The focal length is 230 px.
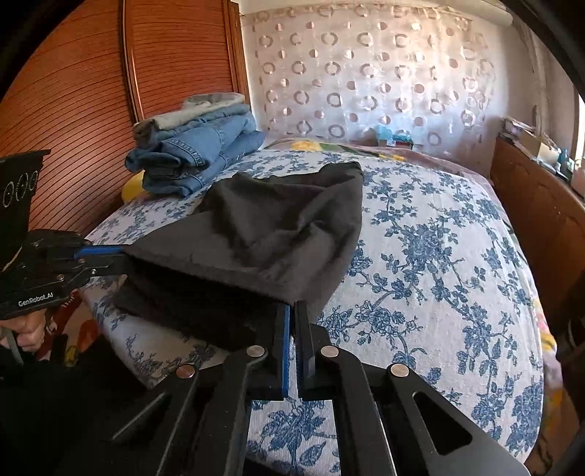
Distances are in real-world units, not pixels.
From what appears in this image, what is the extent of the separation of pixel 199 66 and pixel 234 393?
1.285 meters

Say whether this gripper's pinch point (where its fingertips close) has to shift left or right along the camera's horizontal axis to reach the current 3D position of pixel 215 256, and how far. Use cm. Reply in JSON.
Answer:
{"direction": "left", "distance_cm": 7.0}

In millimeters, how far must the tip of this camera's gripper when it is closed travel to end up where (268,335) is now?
43

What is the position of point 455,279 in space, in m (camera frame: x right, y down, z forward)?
(0.152, 0.026, 0.169)

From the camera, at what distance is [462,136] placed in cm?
133.5

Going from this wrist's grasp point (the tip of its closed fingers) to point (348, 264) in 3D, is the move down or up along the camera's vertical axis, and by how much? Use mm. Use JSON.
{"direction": "up", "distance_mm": 26}

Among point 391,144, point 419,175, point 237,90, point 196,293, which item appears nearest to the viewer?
point 196,293

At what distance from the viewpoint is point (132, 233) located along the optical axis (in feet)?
0.868

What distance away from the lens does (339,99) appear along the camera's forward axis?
1637mm

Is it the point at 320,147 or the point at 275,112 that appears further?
the point at 275,112

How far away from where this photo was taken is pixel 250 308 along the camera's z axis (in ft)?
0.469

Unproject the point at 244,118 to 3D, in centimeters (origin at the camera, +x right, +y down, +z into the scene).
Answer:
(-9.1, -25.9, 37.9)

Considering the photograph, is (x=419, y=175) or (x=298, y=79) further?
(x=298, y=79)

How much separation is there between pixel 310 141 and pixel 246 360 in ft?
4.820

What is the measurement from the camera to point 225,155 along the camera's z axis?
37.4cm

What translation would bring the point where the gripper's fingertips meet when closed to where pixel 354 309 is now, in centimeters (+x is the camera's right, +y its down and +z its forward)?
(4.7, 0.8, 3.6)

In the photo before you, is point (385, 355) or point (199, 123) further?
point (199, 123)

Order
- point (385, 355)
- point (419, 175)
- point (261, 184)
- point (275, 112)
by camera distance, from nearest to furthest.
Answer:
point (385, 355) < point (261, 184) < point (419, 175) < point (275, 112)

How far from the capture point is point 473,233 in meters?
0.212

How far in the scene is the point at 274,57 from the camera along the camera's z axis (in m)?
1.535

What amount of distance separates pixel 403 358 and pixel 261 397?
11.2 cm

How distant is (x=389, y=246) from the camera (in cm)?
21.0

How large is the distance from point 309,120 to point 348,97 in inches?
17.52

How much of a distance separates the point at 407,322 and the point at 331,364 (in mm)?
110

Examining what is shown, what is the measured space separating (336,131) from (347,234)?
2014 mm

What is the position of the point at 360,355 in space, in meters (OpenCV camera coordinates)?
(0.047, 0.071, 0.137)

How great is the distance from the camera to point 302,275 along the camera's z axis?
0.547 feet
